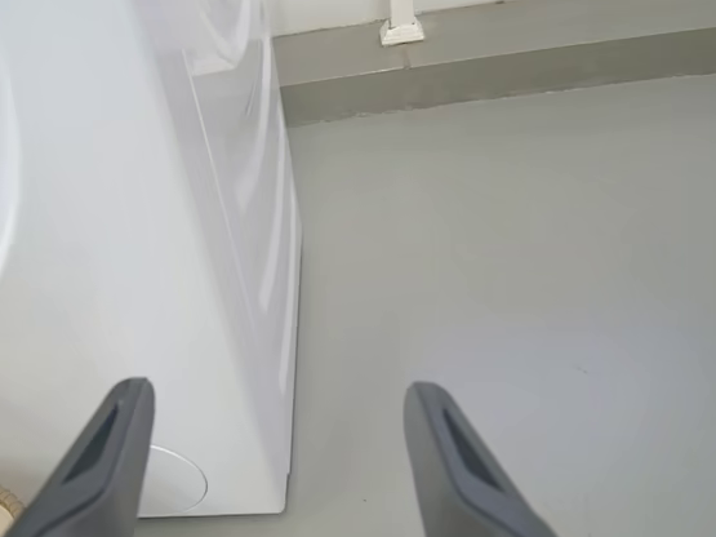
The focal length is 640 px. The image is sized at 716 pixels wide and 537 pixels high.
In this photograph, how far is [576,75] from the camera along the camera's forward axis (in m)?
1.092

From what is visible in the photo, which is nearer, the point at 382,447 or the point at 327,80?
the point at 382,447

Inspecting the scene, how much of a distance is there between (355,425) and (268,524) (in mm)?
119

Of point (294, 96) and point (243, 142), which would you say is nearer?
point (243, 142)

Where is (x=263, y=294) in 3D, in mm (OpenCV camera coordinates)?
(-68, 19, 455)

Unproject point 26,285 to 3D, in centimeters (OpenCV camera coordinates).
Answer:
(-18.1, 0.9, 32.6)

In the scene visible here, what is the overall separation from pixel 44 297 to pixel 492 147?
2.413 ft

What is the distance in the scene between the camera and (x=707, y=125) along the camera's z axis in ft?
3.054

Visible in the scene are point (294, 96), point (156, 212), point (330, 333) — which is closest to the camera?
point (156, 212)

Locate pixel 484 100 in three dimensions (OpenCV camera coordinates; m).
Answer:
(0.195, -0.267, 1.067)

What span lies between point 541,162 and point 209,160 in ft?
2.139

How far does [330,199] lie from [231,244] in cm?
52.4

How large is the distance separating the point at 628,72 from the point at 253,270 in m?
0.887

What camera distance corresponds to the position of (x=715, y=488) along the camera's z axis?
1.648 ft

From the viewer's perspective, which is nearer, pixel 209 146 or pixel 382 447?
pixel 209 146

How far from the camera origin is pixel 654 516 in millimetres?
488

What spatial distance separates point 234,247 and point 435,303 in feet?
1.187

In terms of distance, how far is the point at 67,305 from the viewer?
13.29 inches

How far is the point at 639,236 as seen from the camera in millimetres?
750

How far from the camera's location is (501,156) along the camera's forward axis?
0.921m

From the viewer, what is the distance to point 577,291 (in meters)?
0.691

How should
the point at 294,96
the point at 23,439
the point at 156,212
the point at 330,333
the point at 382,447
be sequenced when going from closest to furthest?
the point at 156,212
the point at 23,439
the point at 382,447
the point at 330,333
the point at 294,96

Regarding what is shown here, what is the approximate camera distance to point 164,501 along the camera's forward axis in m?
0.475
